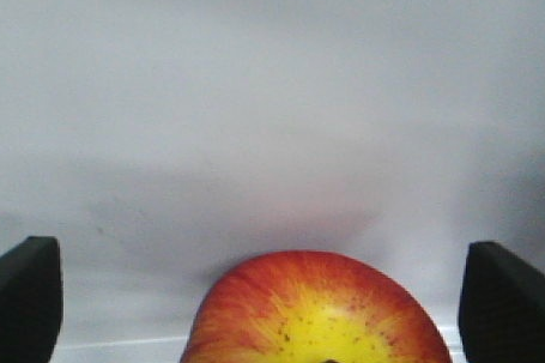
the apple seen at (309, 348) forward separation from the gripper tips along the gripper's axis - 1.8 centimetres.
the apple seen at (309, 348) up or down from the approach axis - Down.
